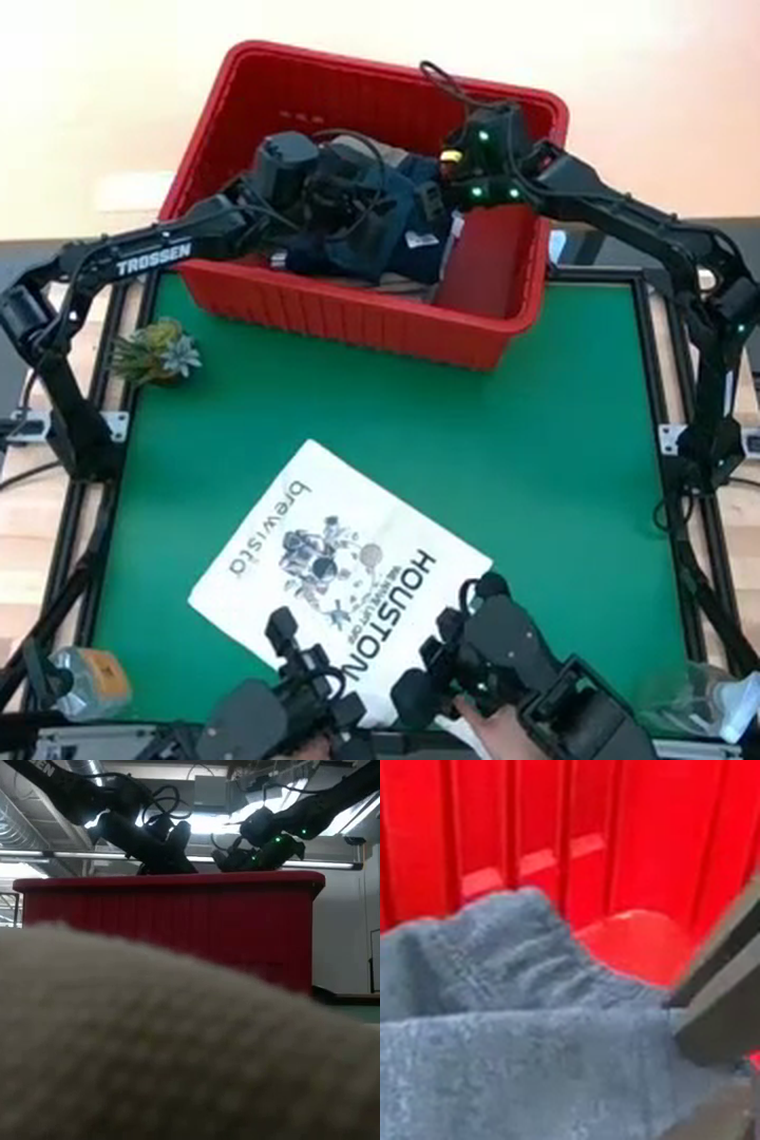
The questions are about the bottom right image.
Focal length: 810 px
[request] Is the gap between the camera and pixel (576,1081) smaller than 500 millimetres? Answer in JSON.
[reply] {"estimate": true}
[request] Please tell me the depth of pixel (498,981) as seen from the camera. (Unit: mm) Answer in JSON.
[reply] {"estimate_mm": 252}
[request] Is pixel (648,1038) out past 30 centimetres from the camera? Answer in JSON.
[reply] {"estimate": false}
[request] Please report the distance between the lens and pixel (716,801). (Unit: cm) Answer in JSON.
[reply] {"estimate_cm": 42.3}
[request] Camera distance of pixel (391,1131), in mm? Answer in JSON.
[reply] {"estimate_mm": 200}
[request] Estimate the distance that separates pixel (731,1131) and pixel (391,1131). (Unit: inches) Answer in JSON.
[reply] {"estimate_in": 5.1}
